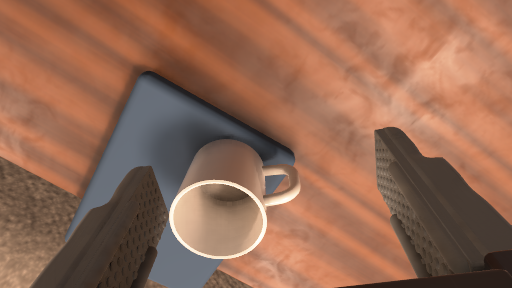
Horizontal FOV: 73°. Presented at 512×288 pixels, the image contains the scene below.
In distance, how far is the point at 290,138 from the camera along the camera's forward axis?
1.378 ft

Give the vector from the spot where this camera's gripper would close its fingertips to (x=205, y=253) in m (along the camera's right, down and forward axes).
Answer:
(-0.053, 0.093, 0.186)

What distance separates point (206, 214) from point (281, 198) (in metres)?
0.105

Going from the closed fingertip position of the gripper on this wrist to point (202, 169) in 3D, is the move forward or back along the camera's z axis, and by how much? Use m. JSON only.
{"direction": "forward", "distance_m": 0.173}

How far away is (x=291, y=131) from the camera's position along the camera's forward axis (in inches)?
16.38

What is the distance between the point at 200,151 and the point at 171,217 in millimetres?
86

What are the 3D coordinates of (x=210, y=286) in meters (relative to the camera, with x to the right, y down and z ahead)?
(-0.093, 0.291, 0.710)

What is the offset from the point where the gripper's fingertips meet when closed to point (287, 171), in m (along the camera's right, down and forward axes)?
(0.029, 0.015, 0.209)

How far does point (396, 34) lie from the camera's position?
366 mm

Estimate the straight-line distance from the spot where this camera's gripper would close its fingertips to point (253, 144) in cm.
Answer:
23.9

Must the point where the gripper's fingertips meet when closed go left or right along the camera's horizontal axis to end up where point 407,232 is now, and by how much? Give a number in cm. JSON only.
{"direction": "right", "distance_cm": 4.6}

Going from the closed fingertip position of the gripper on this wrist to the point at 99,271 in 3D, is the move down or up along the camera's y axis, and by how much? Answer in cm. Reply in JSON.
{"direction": "down", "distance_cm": 2.2}

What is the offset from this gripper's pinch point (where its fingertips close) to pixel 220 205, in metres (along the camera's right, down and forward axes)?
(-0.046, 0.058, 0.257)

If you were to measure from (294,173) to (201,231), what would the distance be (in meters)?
0.114

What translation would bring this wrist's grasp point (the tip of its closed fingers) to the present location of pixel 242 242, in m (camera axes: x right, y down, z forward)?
(-0.017, 0.084, 0.194)

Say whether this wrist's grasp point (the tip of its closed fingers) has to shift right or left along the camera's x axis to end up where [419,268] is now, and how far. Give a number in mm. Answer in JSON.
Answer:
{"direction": "right", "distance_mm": 45}

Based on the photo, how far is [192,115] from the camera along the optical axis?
379 mm

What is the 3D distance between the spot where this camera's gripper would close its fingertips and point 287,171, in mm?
211

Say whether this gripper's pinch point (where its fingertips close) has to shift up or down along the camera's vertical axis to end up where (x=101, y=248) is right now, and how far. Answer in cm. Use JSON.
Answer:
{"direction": "down", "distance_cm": 1.8}

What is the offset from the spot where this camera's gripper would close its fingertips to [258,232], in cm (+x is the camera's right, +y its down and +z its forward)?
(-0.1, 7.1, 18.2)
